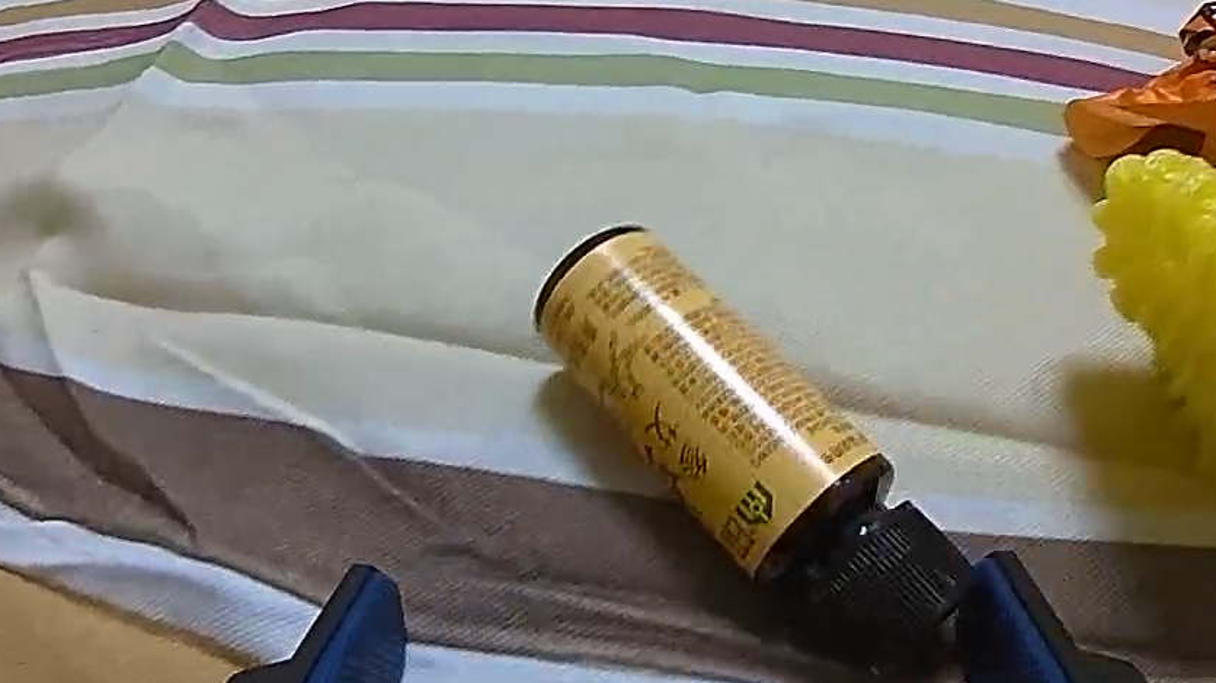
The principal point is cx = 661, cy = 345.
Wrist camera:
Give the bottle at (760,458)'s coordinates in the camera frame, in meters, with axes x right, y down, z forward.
(0.010, 0.014, 0.111)

